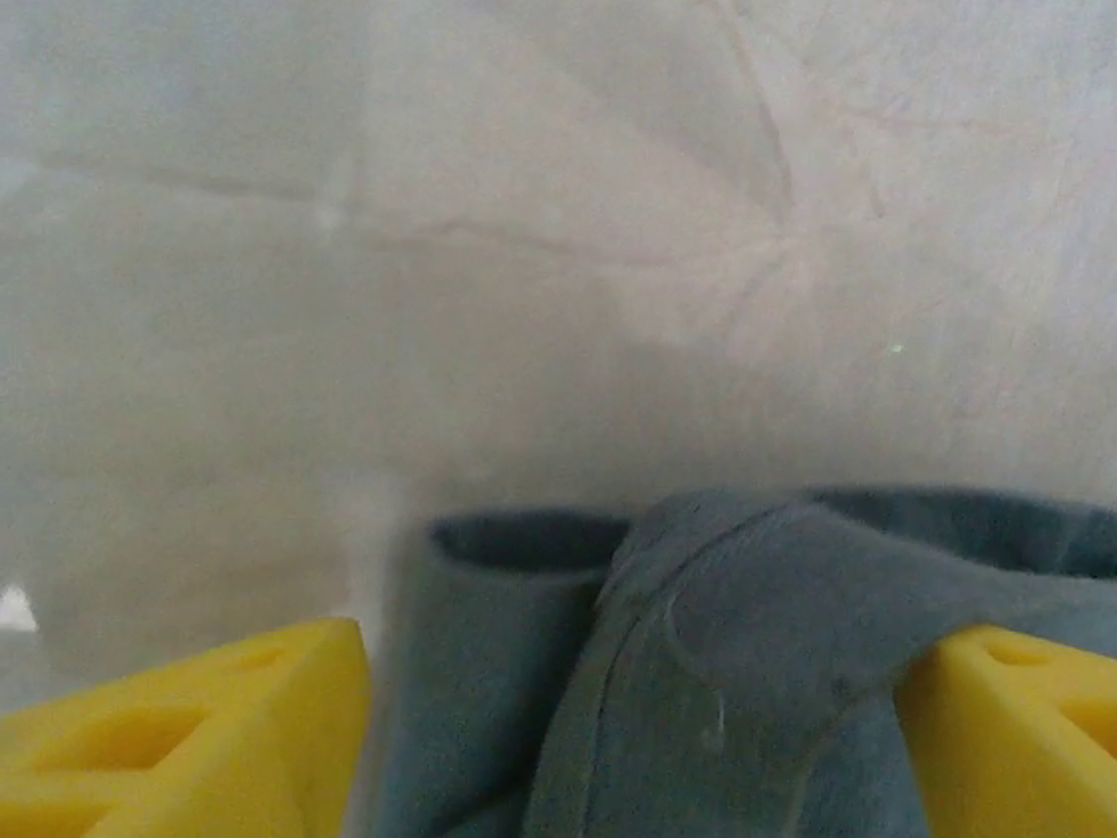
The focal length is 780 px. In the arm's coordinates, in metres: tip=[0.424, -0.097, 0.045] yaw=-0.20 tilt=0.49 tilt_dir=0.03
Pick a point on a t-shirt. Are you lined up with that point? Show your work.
T-shirt: pixel (796, 622)
Where the gripper would land: (631, 659)
Offset right in the image ≈ 0.014 m
Offset up in the image ≈ 0.009 m
Image right, in the arm's axes = (cos(yaw), sin(yaw)) = (cos(-0.20), sin(-0.20)) = (0.980, -0.199)
Image up, in the arm's axes = (-sin(yaw), cos(yaw)) = (0.199, 0.980)
Move = offset right × image right + offset up × image up = 0.014 × (0.980, -0.199) + 0.009 × (0.199, 0.980) = (0.016, 0.006) m
New position = tip + move = (0.424, -0.097) + (0.016, 0.006) = (0.440, -0.091) m
Distance to move = √(0.016² + 0.006²) = 0.017 m
Lined up (within 0.02 m)? 0.017 < 0.02, so yes
